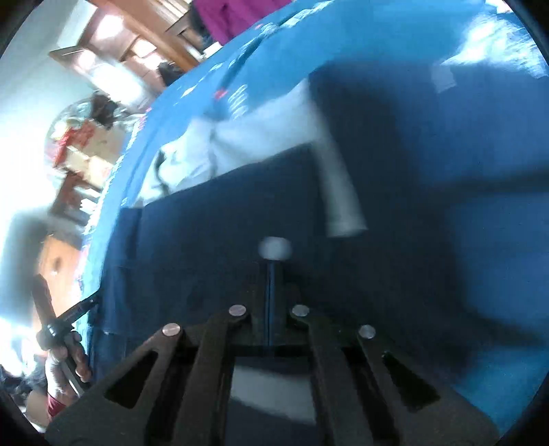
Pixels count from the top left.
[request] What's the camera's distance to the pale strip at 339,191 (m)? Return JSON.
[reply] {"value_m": 0.128}
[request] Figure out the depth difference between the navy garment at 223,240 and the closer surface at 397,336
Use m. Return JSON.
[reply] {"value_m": 0.085}
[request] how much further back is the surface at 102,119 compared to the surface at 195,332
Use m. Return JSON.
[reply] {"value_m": 1.295}
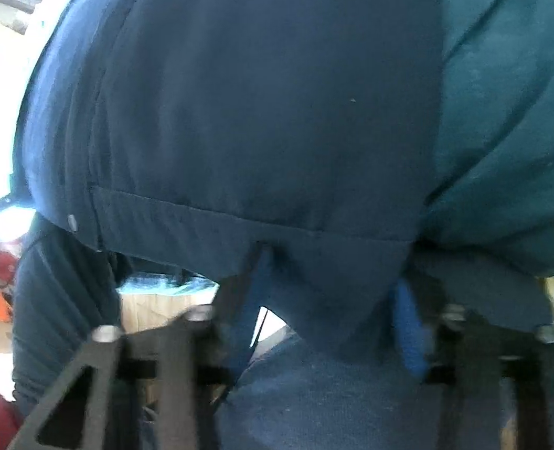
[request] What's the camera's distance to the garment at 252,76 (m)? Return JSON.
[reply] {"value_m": 0.108}
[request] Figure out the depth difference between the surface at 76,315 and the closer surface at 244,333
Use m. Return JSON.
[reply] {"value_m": 0.245}
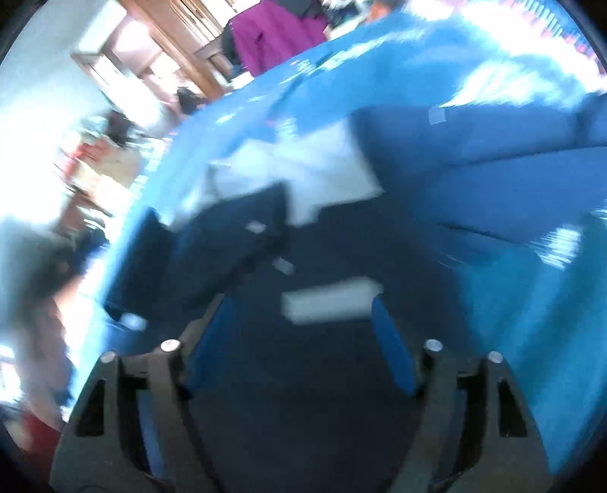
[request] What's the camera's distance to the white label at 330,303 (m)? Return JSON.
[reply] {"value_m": 0.167}
